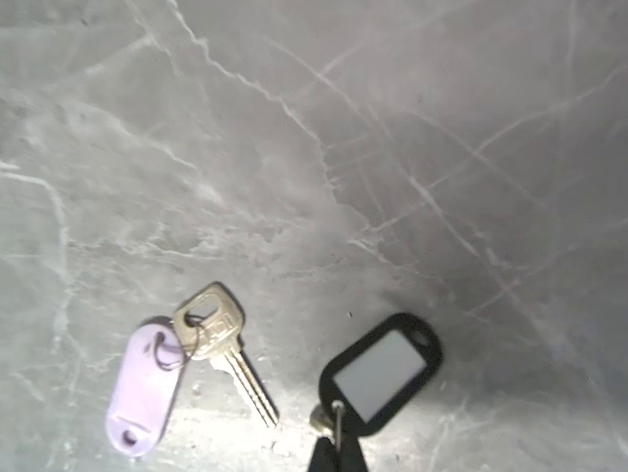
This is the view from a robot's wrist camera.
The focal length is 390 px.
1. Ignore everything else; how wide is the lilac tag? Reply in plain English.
It's about 23 mm across.
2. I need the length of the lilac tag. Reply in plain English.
Approximately 50 mm.
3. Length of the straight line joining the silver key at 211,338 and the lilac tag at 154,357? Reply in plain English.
roughly 21 mm
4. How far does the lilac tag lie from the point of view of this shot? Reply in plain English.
The lilac tag sits about 139 mm away.
